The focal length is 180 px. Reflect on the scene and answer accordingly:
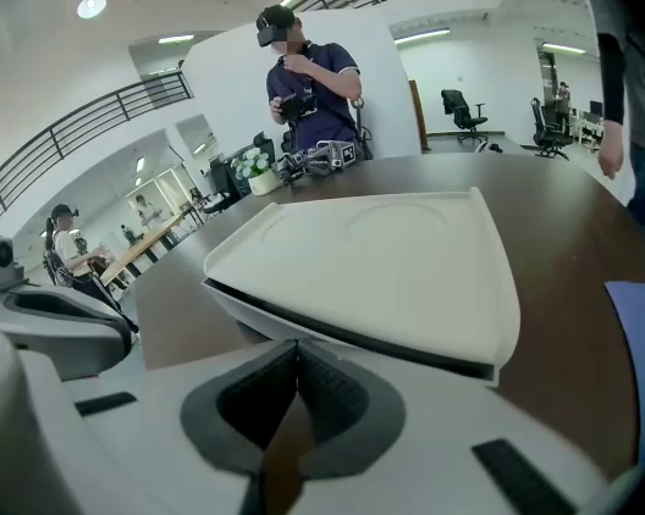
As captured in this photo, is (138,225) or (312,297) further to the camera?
(138,225)

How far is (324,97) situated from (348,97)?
11.0cm

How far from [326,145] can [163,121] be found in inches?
176.54

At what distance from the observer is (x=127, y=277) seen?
2.278m

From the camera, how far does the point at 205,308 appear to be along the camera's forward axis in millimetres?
245

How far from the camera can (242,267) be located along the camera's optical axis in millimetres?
163

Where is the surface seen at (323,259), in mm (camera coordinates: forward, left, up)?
(137, -1, -1)

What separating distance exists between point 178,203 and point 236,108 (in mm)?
2668

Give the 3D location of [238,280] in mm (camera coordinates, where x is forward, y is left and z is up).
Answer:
(151, 74, -20)

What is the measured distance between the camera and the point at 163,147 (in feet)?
8.936

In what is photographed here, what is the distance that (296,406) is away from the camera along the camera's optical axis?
0.127 metres

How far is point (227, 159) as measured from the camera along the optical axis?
2.618 m

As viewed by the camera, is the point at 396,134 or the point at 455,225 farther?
the point at 396,134

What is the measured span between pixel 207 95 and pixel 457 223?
464.2 centimetres

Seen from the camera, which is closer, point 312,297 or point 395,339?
point 395,339

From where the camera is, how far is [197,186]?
3.201m

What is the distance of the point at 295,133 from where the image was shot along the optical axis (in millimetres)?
817

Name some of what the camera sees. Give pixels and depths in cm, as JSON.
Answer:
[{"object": "lid", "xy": [397, 262], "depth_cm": 11.0}]
